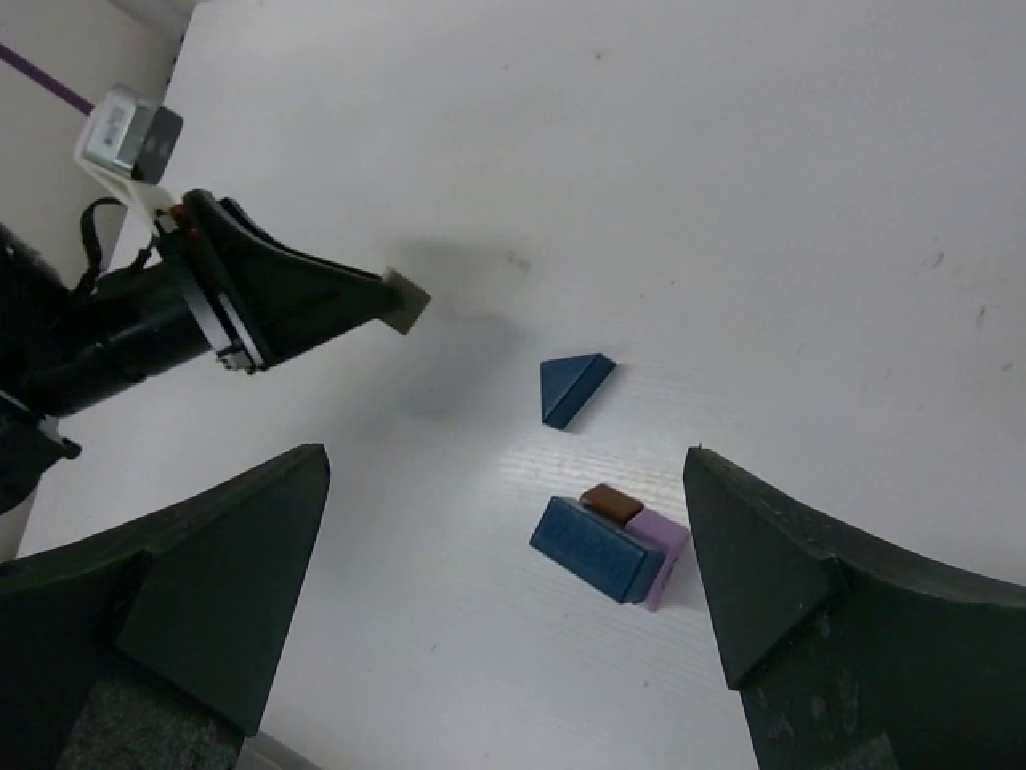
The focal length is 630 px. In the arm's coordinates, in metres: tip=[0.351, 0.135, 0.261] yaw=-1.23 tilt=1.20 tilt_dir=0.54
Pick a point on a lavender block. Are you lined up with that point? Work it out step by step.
Lavender block: at (650, 525)
Where the gripper would land if lowered straight down: (718, 521)
Offset right in the picture ≈ -0.035 m
Offset up in the picture ≈ -0.002 m
Picture right, in the arm's axes = (cos(yaw), sin(yaw)) = (cos(-1.23), sin(-1.23)) = (0.334, -0.942)
Picture up, in the arm's axes = (-sin(yaw), cos(yaw)) = (0.942, 0.334)
Move = offset right · picture right + offset up · picture up = -0.035 · (0.334, -0.942) + (-0.002) · (0.942, 0.334) = (-0.014, 0.032) m
Target = tip + move = (0.351, 0.135) + (-0.014, 0.032) = (0.337, 0.167) m
Distance to move = √((-0.014)² + 0.032²) = 0.035 m
Lined up (within 0.02 m)? 0.035 ≥ 0.02, so no
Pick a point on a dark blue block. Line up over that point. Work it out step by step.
Dark blue block: at (621, 565)
Where the gripper would land if lowered straight down: (718, 521)
Offset right in the picture ≈ -0.034 m
Offset up in the picture ≈ -0.024 m
Picture right, in the arm's axes = (cos(yaw), sin(yaw)) = (cos(-1.23), sin(-1.23)) = (0.334, -0.942)
Picture up, in the arm's axes = (-sin(yaw), cos(yaw)) = (0.942, 0.334)
Move = offset right · picture right + offset up · picture up = -0.034 · (0.334, -0.942) + (-0.024) · (0.942, 0.334) = (-0.034, 0.024) m
Target = tip + move = (0.351, 0.135) + (-0.034, 0.024) = (0.317, 0.159) m
Distance to move = √((-0.034)² + 0.024²) = 0.042 m
Lined up before moving (within 0.02 m)? 0.042 ≥ 0.02, so no
